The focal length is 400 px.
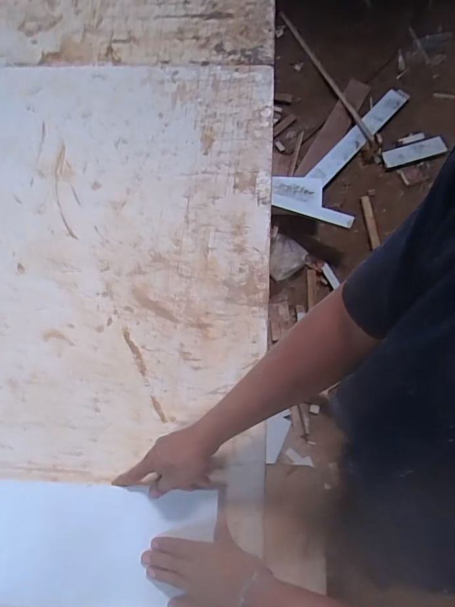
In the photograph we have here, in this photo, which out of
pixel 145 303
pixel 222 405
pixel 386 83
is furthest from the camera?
pixel 386 83

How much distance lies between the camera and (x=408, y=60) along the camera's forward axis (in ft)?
5.806

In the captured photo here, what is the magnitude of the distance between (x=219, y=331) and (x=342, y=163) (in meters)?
1.185

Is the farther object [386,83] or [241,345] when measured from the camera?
[386,83]

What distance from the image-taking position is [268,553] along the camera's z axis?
56.1 cm

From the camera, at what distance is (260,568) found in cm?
47.9

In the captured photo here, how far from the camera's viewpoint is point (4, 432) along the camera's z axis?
0.650 metres

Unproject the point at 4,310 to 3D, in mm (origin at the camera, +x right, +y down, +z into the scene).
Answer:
(-373, 11, 704)

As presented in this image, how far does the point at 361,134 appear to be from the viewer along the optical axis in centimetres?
159.0

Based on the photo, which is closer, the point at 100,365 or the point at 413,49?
the point at 100,365

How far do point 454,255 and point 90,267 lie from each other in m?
0.594

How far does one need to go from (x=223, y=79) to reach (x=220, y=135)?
0.435 ft

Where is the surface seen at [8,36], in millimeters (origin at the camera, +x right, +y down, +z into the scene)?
(-459, -563, 876)

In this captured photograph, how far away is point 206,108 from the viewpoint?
780mm

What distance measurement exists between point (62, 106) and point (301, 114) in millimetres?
1137

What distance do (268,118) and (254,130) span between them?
0.038 meters

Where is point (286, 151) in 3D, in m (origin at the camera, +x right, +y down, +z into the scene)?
(0.239, -0.617, 1.619)

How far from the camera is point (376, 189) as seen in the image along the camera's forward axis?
153.2 cm

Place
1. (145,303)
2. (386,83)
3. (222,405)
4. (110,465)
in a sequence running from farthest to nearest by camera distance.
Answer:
1. (386,83)
2. (145,303)
3. (110,465)
4. (222,405)

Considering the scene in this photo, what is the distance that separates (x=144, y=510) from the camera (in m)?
0.585

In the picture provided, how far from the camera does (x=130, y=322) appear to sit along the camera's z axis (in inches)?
26.74

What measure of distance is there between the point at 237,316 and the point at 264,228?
0.540 ft

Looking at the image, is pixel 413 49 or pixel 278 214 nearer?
pixel 278 214
